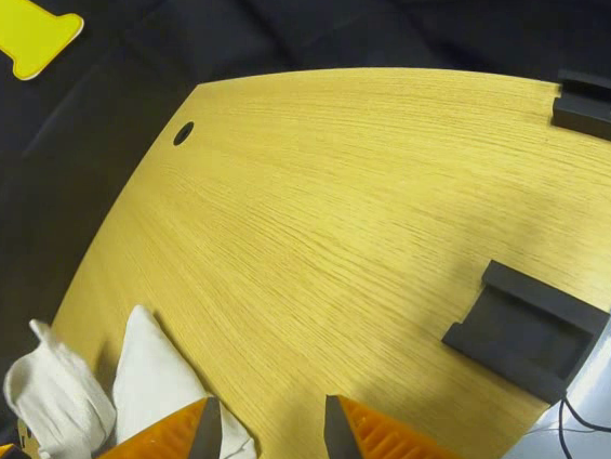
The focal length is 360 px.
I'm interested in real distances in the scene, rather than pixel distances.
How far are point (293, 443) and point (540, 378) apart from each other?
0.15 metres

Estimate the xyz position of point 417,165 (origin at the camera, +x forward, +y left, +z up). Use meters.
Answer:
(0.231, -0.079, 0.052)

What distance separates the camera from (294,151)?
1.067ft

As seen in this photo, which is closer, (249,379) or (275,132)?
(249,379)

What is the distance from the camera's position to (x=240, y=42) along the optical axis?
611 millimetres

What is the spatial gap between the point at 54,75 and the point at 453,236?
62.5 cm

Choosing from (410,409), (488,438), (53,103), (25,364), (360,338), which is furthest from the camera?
(53,103)

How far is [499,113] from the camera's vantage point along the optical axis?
0.672ft

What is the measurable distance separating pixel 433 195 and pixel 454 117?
0.08m

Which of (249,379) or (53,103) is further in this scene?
(53,103)

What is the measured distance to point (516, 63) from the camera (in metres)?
0.52

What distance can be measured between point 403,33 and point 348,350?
667 mm

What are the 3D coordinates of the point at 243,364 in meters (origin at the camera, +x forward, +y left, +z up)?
(0.236, 0.044, -0.113)

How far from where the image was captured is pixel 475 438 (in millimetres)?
126

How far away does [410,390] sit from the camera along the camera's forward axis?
0.527 ft

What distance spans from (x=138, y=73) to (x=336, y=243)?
57.3 cm

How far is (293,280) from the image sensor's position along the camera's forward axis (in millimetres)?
248

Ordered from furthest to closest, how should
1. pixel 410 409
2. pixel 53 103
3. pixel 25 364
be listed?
pixel 53 103
pixel 25 364
pixel 410 409

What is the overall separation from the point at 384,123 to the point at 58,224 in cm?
59.5

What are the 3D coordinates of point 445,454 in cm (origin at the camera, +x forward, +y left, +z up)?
(8.3, -4.8, -8.0)

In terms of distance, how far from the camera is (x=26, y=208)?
464 millimetres

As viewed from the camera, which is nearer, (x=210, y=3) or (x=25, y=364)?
(x=25, y=364)

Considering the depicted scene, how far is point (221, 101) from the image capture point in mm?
520
